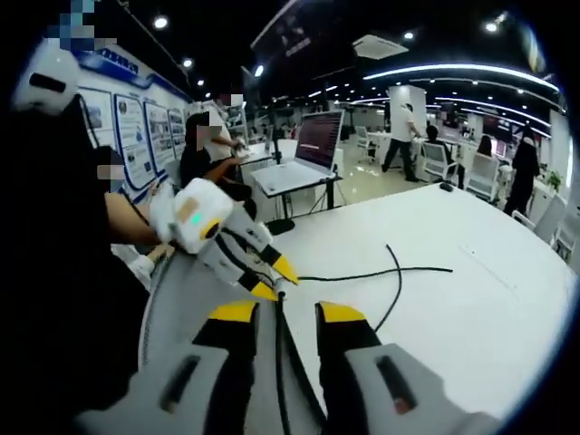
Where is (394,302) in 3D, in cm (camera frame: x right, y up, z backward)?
(23.7, -18.7, -35.3)

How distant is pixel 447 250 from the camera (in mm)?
449

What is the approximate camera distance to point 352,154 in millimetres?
5147

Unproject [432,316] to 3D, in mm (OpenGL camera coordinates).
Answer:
(311, -212, -286)

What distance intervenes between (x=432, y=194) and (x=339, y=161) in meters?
1.55

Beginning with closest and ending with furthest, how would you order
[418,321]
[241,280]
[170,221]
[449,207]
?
[170,221] < [241,280] < [418,321] < [449,207]

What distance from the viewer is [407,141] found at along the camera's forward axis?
3.06 metres

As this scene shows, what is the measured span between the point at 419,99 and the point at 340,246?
5.91 metres

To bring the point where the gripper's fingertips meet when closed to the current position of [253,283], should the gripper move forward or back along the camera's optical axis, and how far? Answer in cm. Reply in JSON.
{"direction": "forward", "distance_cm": 11.0}

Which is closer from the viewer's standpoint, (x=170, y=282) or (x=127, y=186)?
(x=170, y=282)

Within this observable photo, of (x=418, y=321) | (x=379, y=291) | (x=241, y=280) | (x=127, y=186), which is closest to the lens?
(x=241, y=280)

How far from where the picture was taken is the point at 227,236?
250 millimetres

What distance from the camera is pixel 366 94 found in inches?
189.84

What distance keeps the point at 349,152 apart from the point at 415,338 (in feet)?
18.63

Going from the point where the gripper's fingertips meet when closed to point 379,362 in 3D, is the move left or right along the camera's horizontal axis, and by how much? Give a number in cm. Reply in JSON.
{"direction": "right", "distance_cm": 2.7}

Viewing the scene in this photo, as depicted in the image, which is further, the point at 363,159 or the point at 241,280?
the point at 363,159

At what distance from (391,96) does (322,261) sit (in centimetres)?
592.0

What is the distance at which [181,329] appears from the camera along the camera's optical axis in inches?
6.66

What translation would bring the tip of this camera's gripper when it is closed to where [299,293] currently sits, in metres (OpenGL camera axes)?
(0.021, -0.116, -0.308)

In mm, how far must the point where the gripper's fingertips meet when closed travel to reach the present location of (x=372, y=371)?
87

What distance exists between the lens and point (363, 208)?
2.579 feet

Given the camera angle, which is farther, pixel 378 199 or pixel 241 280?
pixel 378 199

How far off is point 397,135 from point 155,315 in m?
4.24

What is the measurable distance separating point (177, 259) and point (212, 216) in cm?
11.2

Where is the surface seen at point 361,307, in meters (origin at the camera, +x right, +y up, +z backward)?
(0.157, -0.194, -0.366)

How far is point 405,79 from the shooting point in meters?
3.51

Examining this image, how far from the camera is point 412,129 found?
2913 mm
